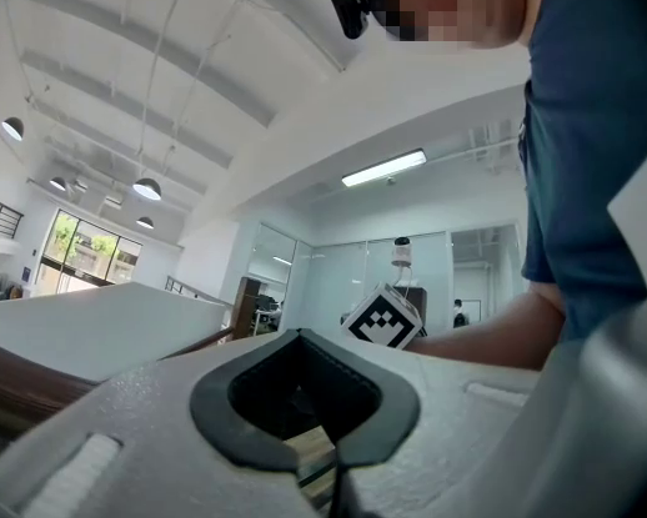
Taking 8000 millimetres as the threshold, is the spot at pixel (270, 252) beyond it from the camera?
no
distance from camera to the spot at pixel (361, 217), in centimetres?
About 331.1 centimetres.
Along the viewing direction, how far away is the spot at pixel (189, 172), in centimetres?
That's 359.5 centimetres.
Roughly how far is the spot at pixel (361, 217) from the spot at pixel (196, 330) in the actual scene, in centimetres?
Around 294.8 centimetres, point to point.
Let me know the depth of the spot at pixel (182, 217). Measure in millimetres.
5520 millimetres.
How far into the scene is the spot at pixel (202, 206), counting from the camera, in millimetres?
That's 3840 millimetres.
